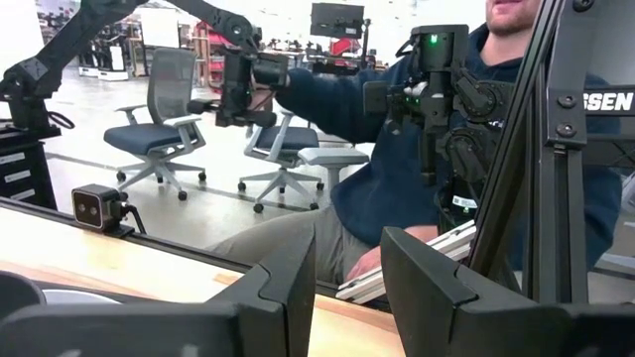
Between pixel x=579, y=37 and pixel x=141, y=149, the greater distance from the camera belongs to pixel x=141, y=149.
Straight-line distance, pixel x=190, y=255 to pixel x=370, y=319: twenty-three centimetres.
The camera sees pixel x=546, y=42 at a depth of twenty centimetres.
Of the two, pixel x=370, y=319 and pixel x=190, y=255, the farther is pixel x=190, y=255.
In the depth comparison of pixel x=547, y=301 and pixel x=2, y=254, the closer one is pixel x=547, y=301.
